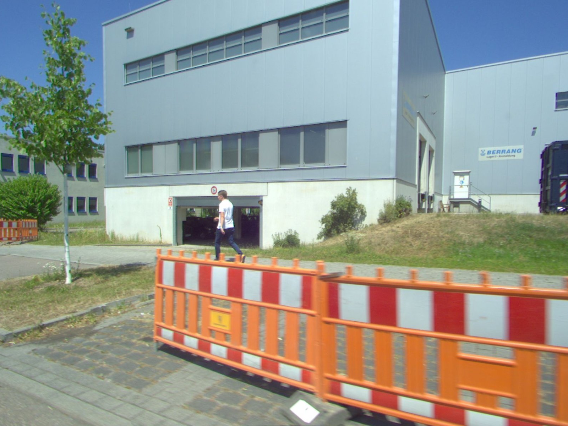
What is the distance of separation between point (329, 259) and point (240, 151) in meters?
9.49

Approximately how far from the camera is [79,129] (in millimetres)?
7058

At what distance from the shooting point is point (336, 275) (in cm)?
737

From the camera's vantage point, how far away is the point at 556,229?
9839mm

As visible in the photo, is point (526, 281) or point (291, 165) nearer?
point (526, 281)

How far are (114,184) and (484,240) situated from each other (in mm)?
20584

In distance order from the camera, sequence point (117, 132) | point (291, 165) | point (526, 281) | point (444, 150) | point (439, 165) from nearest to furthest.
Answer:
point (526, 281)
point (117, 132)
point (291, 165)
point (439, 165)
point (444, 150)

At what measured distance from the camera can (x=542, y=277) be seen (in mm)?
6645

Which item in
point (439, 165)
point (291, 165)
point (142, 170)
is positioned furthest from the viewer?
point (439, 165)

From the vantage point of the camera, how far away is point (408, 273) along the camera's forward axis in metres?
7.52

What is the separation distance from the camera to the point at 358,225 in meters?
14.3

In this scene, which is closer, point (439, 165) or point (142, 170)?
point (142, 170)

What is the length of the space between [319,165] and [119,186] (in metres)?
13.6

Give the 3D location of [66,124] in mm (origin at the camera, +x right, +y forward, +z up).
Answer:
(-3974, 6432, 1548)

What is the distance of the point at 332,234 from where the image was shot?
13906 mm

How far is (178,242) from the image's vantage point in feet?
64.9

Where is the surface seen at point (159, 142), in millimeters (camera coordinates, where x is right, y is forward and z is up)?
(-7130, 20076, 3886)

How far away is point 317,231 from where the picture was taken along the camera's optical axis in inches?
597

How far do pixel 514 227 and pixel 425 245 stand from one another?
273 centimetres

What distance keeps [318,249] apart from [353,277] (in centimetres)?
472

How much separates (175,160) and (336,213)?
1008 cm

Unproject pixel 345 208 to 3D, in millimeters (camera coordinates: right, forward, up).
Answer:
(2352, 13357, 169)

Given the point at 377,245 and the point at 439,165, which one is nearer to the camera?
the point at 377,245
